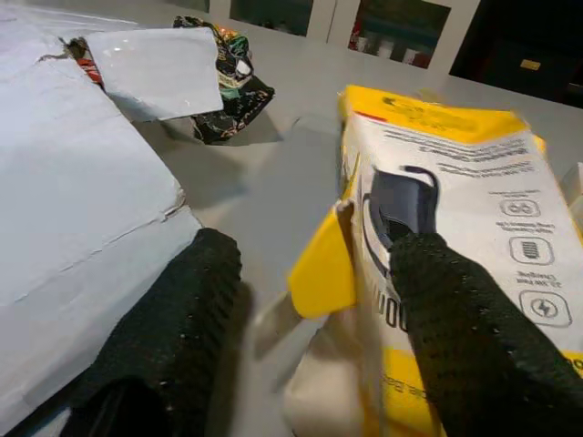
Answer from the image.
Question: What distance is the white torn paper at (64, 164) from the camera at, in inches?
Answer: 3.5 inches

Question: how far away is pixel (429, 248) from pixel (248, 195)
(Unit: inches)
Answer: 3.4 inches

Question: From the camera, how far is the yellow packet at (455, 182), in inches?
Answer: 6.0 inches

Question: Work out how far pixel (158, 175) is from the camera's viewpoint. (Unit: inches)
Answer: 3.7 inches

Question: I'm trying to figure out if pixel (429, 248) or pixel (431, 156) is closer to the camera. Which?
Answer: Pixel (429, 248)

